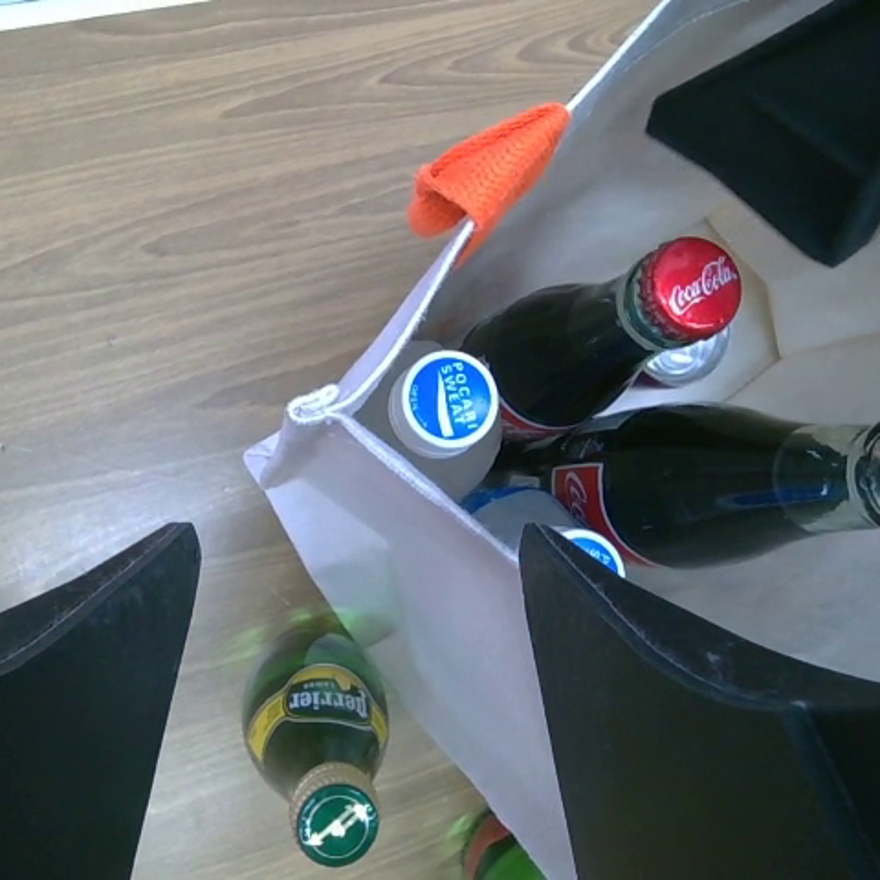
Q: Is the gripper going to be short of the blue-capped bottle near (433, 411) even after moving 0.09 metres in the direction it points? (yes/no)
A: No
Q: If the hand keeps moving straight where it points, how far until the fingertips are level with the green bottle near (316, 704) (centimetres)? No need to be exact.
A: 2 centimetres
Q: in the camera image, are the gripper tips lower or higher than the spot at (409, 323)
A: Lower
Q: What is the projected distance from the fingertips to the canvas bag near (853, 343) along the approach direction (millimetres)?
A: 211 millimetres
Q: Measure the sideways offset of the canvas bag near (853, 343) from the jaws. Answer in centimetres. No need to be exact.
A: Right by 26 centimetres
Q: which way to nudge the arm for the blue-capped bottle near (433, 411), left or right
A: Right
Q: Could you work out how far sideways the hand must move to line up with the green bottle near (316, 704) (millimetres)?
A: Left by 21 millimetres
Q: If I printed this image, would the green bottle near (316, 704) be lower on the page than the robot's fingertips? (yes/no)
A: Yes
